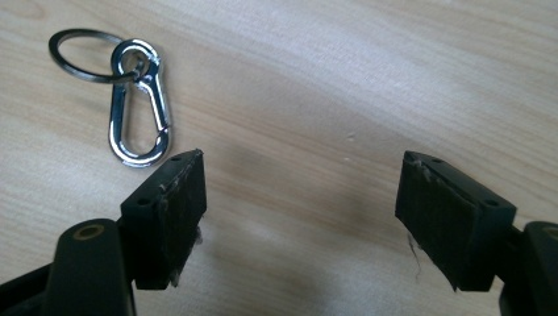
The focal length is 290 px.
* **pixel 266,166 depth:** 0.119 m.
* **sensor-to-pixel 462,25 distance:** 0.122 m.
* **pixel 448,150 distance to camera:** 0.122 m.
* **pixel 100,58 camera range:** 0.116 m.
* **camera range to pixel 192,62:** 0.118 m.
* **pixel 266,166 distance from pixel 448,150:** 0.078 m.
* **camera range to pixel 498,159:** 0.123 m.
